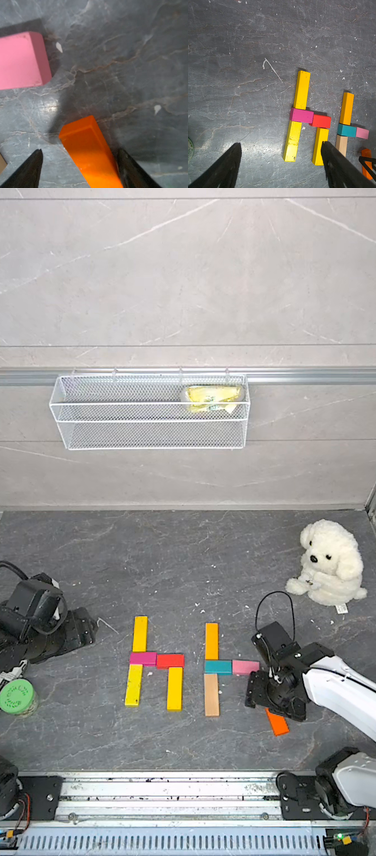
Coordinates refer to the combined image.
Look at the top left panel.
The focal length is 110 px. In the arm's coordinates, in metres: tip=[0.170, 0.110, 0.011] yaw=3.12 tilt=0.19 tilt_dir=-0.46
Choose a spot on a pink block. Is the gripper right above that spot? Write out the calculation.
Pink block: at (0, 63)
Where the gripper would land: (83, 154)
Offset right in the image ≈ -0.052 m
Offset up in the image ≈ 0.074 m
Image right, in the arm's axes = (cos(yaw), sin(yaw)) = (cos(3.12), sin(3.12)) = (-1.000, 0.022)
Image up, in the arm's axes = (-sin(yaw), cos(yaw)) = (-0.022, -1.000)
Move = offset right * image right + offset up * image up = -0.052 * (-1.000, 0.022) + 0.074 * (-0.022, -1.000) = (0.050, -0.075) m
Goal = tip + move = (0.170, 0.110) + (0.050, -0.075) = (0.220, 0.035) m
Length of the move = sqrt(0.050^2 + (-0.075)^2) = 0.090 m
Lined up (within 0.02 m)? 0.090 >= 0.02, so no
